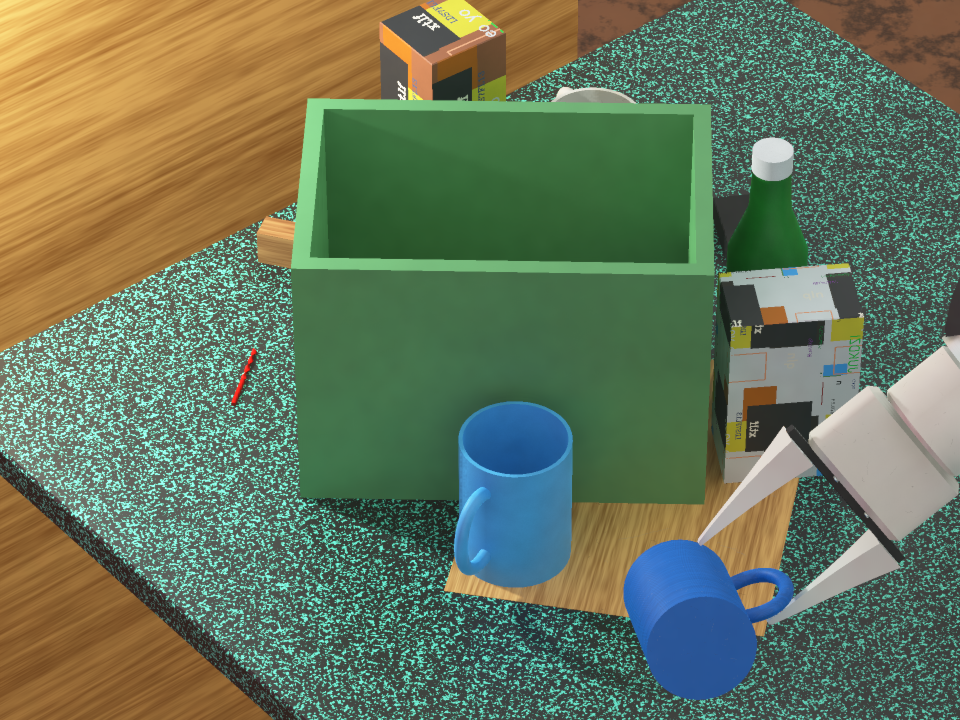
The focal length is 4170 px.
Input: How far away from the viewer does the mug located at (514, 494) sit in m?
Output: about 2.97 meters
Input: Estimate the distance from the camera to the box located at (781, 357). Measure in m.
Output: about 3.04 meters
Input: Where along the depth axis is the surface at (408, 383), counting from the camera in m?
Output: about 3.03 meters
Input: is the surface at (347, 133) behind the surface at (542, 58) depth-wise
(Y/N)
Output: N
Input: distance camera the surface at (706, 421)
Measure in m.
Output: about 3.04 meters
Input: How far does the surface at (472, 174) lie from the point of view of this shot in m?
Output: about 3.14 meters
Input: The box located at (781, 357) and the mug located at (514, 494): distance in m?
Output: about 0.23 meters
